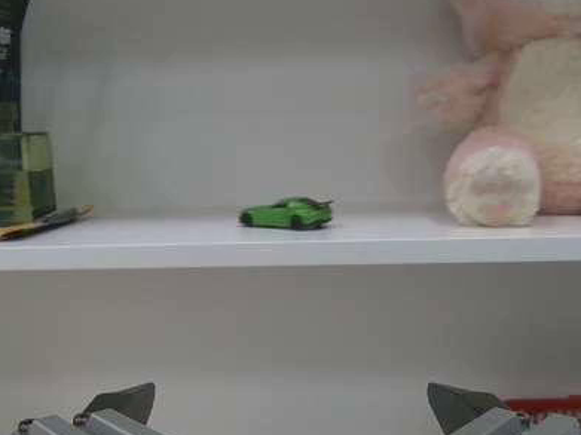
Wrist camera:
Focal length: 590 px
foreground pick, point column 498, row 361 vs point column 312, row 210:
point column 312, row 210
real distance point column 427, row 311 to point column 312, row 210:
0.269 meters
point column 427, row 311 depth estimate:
0.671 meters
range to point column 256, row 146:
0.653 meters
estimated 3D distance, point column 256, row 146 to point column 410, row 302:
0.248 meters
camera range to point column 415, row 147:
0.647 meters
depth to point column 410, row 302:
0.670 meters
